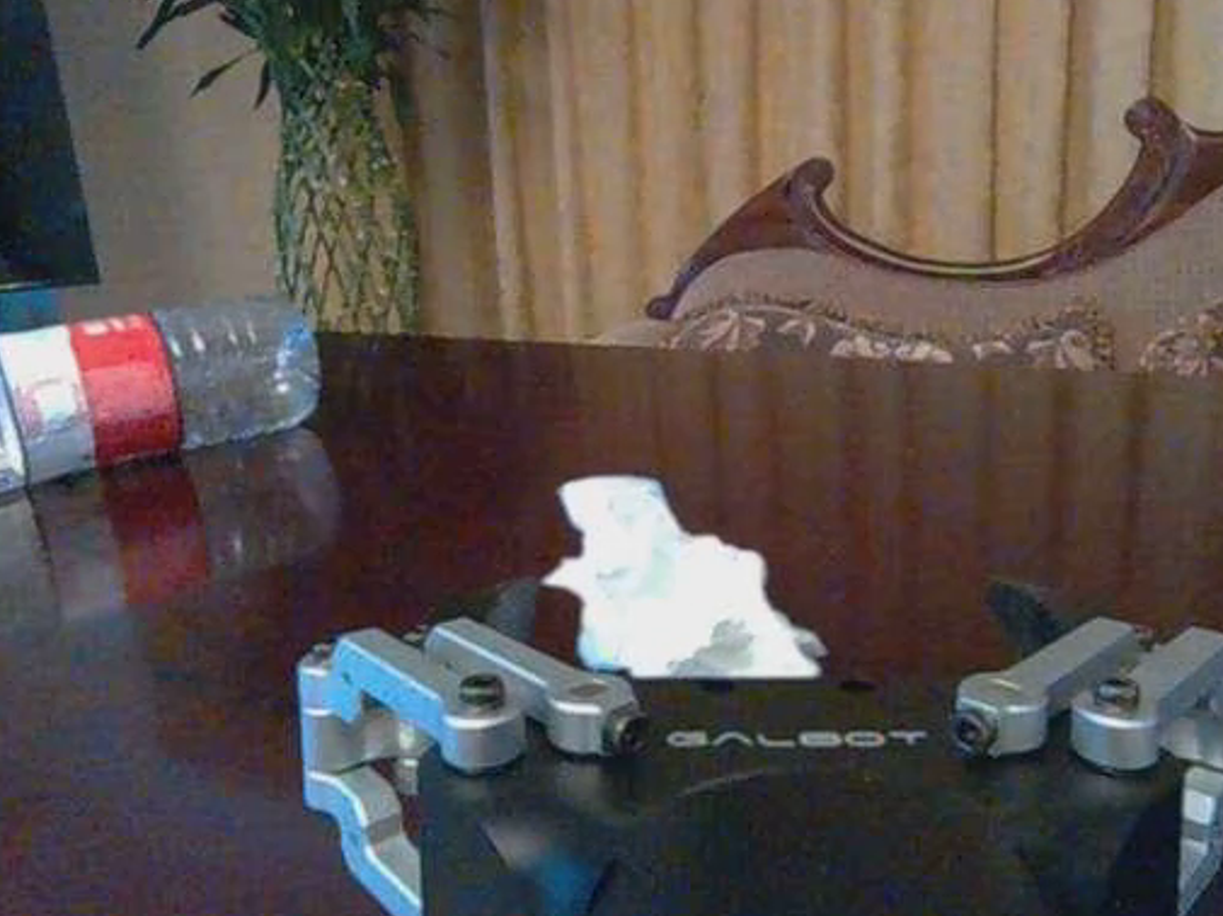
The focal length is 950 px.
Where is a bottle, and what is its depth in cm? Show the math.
Pixel: (54, 401)
Edges: (119, 316), (140, 457)
Apparent size = sqrt((140 - 119)**2 + (457 - 316)**2) = 143 px
Actual size ~ 6.0 cm
Distance = focal length * actual size / apparent size = 950 * 6.0 / 143 = 39.9 cm
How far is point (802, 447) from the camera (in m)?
0.395
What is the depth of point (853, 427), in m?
0.418
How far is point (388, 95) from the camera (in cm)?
212.8
